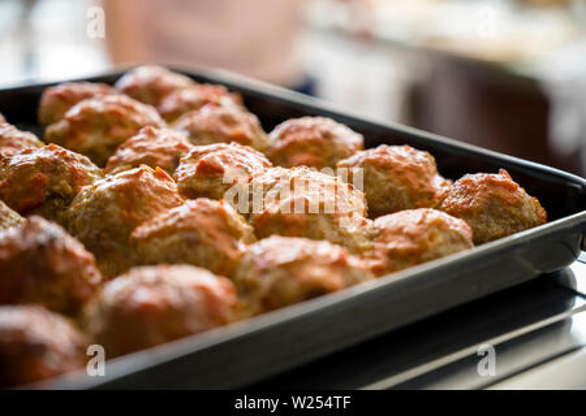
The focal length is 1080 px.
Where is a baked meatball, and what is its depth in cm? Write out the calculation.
Pixel: (159, 307)
Endpoints: (85, 324), (235, 290)
Apparent span = sqrt((235 - 85)^2 + (324 - 290)^2) = 154 px
Real span ≈ 5.7 cm
Distance = focal length * real span / apparent span = 1080 * 5.7 / 154 = 40.0 cm
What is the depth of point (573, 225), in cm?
46.8
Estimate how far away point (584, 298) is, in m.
0.48
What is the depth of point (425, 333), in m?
0.46
